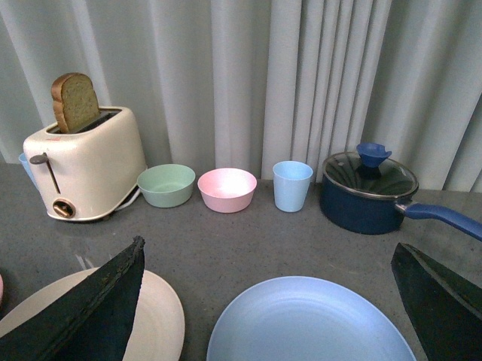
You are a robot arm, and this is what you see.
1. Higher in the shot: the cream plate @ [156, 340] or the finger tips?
The finger tips.
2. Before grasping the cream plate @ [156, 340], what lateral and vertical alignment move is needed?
107mm to the left; 259mm down.
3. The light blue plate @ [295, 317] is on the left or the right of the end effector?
Right.
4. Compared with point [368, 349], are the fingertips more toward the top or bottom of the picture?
Top.
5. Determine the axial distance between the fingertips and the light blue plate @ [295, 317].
Approximately 168mm.
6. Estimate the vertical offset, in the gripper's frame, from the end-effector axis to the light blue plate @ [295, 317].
268mm down.
